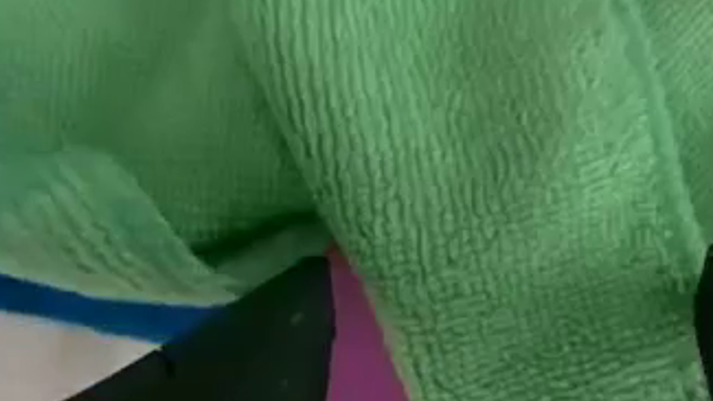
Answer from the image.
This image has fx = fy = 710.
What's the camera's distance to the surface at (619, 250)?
10.9 cm.
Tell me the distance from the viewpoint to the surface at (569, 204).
10.8 cm.
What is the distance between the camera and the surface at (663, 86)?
12.1 cm.
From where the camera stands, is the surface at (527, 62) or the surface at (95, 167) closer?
The surface at (95, 167).
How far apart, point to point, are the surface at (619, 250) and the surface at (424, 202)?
3.2 cm.
